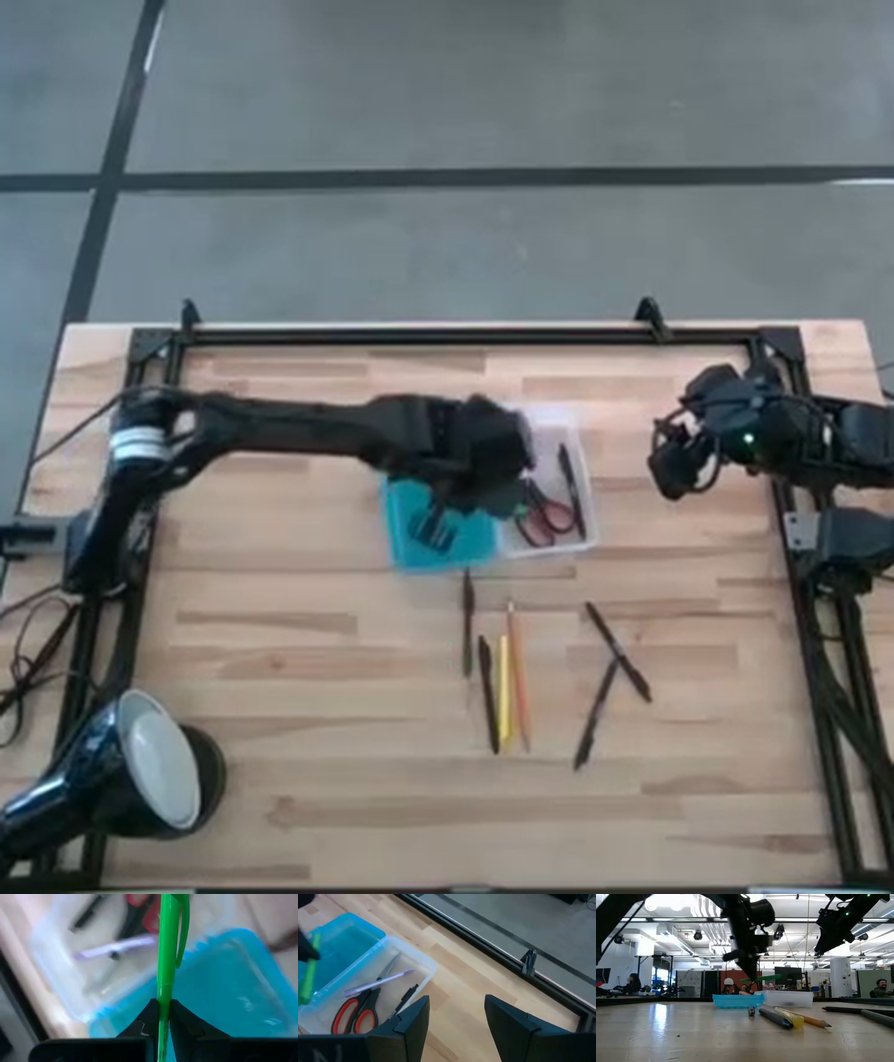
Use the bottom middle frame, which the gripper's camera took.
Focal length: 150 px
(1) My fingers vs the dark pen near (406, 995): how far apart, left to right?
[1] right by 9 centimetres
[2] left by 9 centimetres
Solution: 2
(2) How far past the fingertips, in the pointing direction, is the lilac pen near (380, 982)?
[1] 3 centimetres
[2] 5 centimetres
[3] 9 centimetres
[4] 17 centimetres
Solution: 4
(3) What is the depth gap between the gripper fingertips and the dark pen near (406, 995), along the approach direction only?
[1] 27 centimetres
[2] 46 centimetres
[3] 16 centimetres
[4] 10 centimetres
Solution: 3
